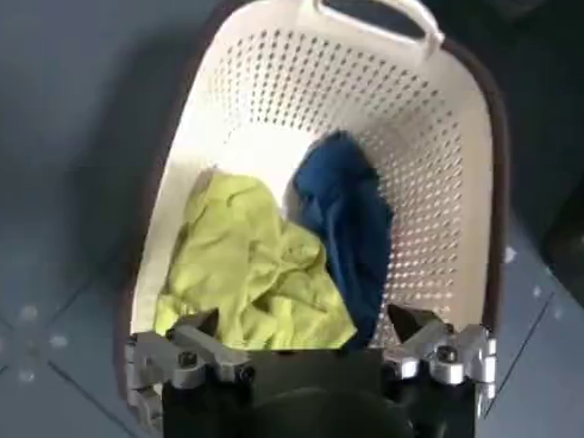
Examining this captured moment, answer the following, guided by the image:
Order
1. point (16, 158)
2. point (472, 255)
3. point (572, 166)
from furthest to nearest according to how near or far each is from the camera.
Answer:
point (572, 166) → point (16, 158) → point (472, 255)

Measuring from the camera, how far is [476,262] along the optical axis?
0.381 meters

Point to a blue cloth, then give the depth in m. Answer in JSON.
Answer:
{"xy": [349, 225], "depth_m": 0.556}

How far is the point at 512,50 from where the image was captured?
79.4 centimetres

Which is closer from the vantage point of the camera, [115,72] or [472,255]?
[472,255]

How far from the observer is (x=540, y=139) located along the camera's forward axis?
0.745 m

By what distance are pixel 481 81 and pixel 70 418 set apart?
2.010ft

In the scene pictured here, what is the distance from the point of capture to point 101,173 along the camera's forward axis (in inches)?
21.87

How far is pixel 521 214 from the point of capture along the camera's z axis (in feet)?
2.269

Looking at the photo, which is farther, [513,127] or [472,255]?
[513,127]

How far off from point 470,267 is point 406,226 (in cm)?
14.1

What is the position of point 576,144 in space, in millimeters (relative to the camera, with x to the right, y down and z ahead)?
(547, -143, 758)

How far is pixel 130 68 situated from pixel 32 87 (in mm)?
141

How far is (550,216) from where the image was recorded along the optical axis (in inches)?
27.61

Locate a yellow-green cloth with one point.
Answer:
[234, 268]

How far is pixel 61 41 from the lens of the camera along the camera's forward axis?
0.598 metres

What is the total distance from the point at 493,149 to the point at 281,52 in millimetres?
255

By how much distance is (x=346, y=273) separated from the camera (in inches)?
20.25

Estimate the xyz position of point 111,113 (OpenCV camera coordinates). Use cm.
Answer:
(-27.0, -15.7, 58.0)
